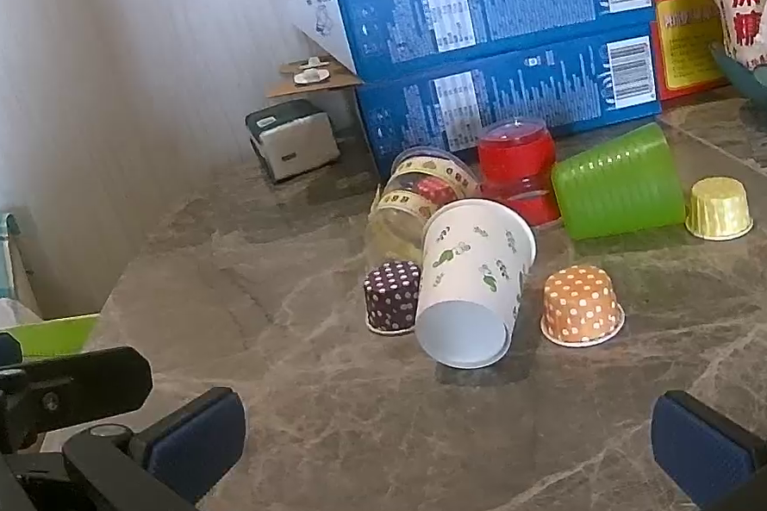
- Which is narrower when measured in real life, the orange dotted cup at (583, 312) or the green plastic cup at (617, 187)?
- the orange dotted cup
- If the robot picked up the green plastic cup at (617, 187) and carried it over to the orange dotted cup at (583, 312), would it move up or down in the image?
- down
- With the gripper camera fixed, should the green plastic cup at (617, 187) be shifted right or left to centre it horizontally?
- left
